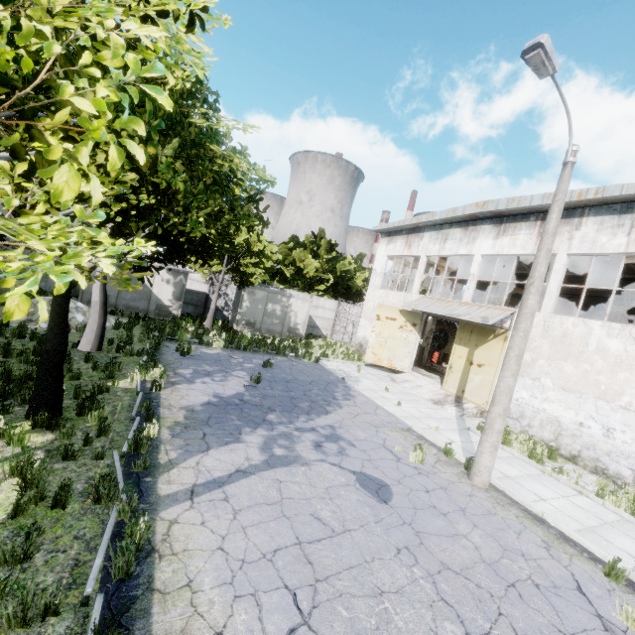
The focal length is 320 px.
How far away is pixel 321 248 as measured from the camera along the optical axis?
26859mm

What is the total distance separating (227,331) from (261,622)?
1808cm

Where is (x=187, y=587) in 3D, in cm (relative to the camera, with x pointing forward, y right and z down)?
(398, -163, 339)

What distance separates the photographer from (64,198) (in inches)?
67.0

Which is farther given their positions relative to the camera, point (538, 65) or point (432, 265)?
point (432, 265)

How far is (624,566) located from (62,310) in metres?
12.5

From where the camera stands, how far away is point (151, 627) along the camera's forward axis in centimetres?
346

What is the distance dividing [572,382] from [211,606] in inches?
555

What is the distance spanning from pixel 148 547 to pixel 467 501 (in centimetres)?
678

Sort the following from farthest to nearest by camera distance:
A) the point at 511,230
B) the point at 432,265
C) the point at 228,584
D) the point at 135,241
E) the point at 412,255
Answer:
the point at 432,265 > the point at 412,255 > the point at 511,230 > the point at 228,584 > the point at 135,241

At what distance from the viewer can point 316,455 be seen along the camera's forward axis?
7.96 m

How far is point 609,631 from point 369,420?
7.11 m

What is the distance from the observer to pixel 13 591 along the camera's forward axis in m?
3.47

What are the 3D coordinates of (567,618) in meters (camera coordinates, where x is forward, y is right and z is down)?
(4.87, 3.83, 4.62)

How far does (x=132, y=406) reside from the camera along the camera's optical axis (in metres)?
8.27

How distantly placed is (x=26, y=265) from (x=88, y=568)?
4157 millimetres

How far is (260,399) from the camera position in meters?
10.9

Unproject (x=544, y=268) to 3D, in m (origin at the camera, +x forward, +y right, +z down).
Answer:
(8.00, 5.71, -1.24)

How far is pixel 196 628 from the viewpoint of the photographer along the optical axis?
3.56m

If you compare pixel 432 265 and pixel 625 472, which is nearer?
pixel 625 472

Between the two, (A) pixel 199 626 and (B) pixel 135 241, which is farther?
(A) pixel 199 626

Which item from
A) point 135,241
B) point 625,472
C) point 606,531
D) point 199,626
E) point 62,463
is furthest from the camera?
point 625,472

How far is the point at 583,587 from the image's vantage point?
5535mm
